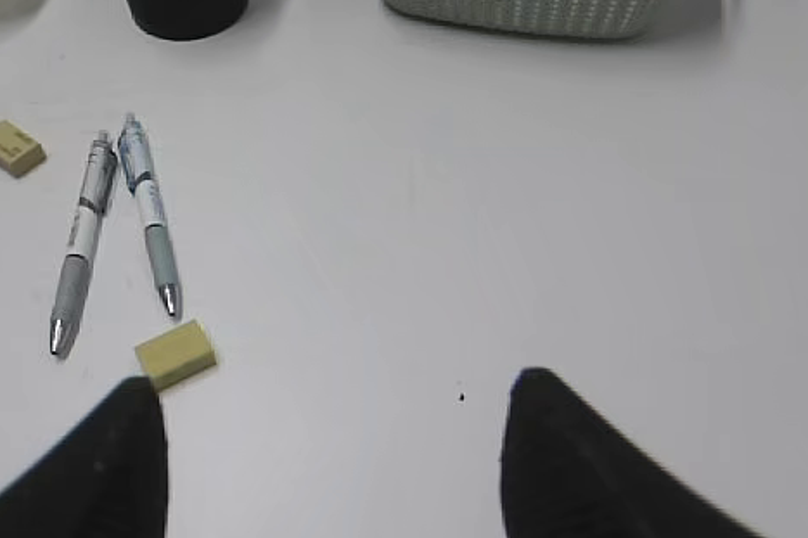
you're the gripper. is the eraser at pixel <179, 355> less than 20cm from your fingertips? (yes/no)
no

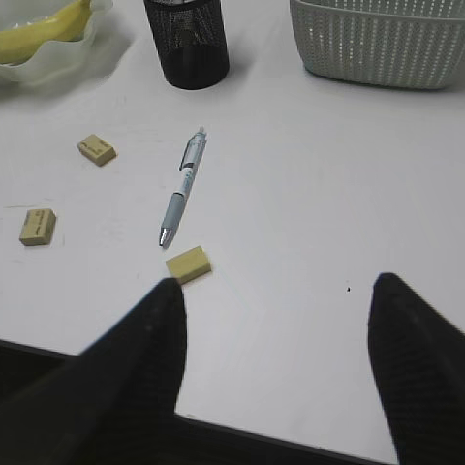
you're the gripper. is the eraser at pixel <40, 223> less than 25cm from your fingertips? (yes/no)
no

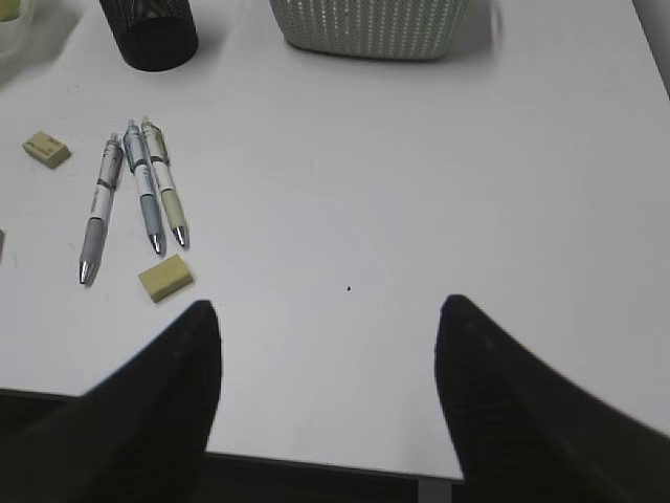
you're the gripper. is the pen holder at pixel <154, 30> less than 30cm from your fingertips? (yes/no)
no

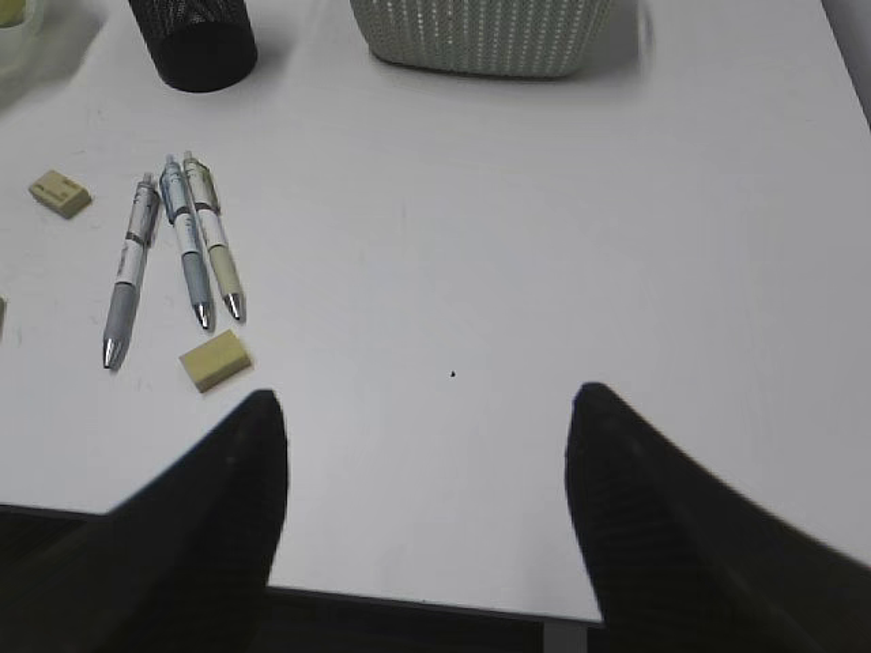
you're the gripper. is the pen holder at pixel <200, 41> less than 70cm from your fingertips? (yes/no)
yes

